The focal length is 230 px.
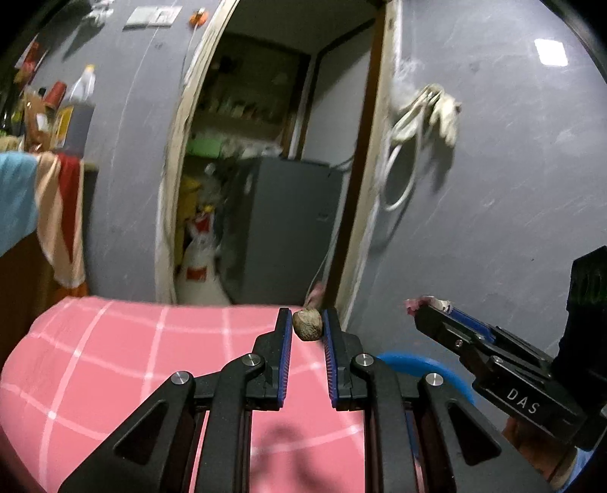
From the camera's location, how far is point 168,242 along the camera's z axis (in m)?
0.598

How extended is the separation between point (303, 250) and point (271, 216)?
265 mm

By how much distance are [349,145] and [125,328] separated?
4.401 feet

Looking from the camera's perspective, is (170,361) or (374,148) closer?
(170,361)

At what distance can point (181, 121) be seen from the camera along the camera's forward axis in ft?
1.630

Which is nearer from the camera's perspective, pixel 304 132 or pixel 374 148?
pixel 374 148

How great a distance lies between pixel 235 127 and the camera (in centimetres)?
164.8

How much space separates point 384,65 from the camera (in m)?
0.725

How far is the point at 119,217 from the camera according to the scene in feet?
1.592

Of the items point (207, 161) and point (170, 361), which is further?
point (207, 161)

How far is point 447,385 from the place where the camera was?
0.059 meters

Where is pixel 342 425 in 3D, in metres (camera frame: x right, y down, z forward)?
(0.039, 0.177, 0.193)

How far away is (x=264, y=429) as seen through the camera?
0.179 meters

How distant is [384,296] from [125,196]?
3.313 ft

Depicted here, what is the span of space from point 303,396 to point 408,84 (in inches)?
41.93

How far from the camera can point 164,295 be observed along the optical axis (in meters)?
0.624

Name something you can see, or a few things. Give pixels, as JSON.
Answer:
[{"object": "pink tablecloth", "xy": [114, 364]}]

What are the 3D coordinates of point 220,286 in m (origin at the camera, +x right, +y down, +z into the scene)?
(-0.575, 0.212, 1.509)
